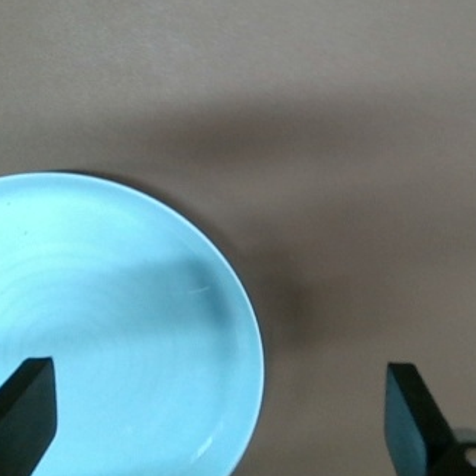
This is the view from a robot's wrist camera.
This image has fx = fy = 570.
With respect to the fingers, the plate near (56, 329) is located on the left.
The along-axis distance from the fingertips to the plate near (56, 329) works out to 10 cm.
